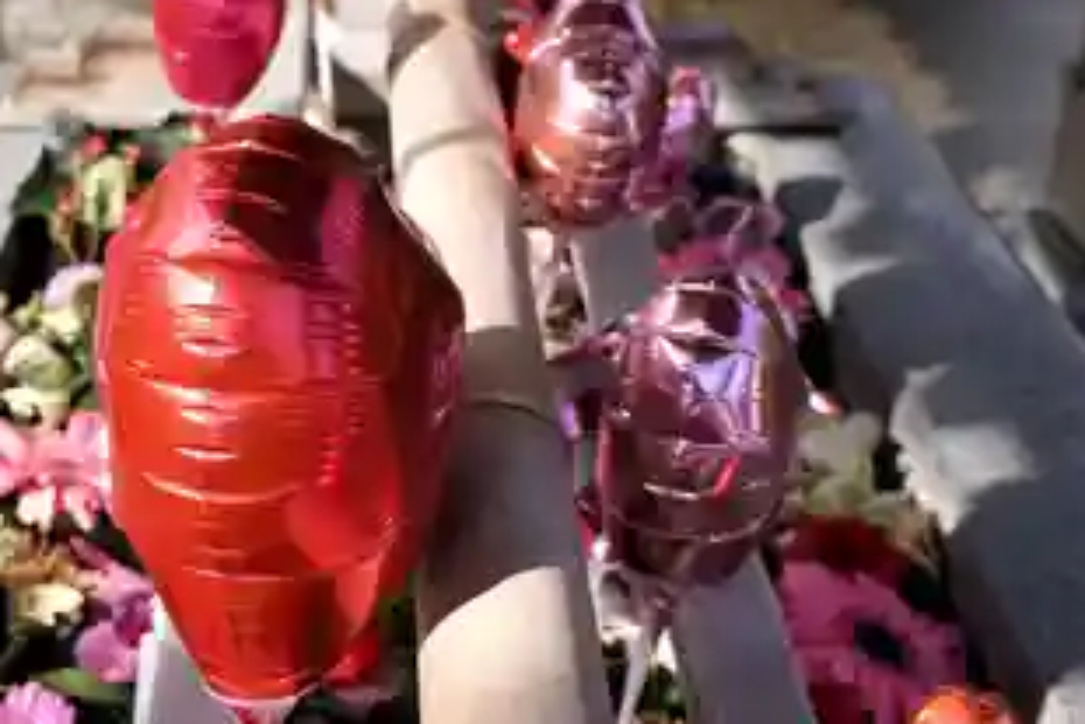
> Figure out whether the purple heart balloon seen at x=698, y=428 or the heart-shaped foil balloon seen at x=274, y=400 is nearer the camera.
the heart-shaped foil balloon
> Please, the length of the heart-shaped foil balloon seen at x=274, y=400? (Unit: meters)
0.20 m
